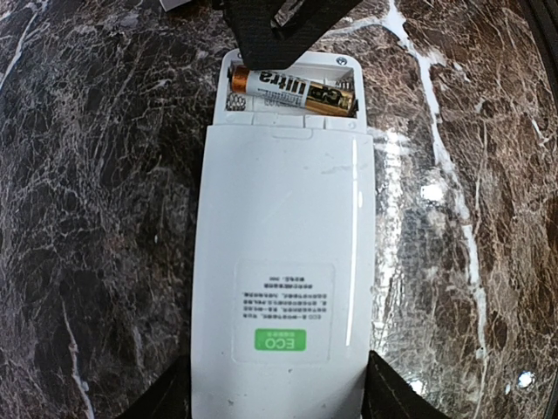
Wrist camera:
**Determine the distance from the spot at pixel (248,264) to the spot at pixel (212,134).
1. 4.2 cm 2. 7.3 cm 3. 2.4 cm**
1. 4.2 cm

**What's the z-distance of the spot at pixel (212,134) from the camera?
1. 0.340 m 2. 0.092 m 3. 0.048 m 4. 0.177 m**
2. 0.092 m

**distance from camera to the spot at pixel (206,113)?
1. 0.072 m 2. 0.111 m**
2. 0.111 m

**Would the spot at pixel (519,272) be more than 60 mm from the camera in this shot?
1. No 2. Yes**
2. Yes

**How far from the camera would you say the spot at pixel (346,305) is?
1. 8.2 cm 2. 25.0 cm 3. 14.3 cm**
1. 8.2 cm

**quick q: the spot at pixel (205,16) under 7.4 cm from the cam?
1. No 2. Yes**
1. No

